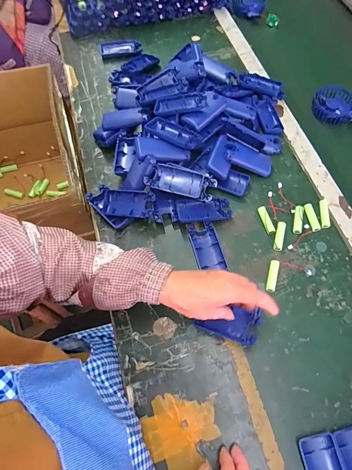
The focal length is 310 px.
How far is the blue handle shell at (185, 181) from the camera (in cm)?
53.3
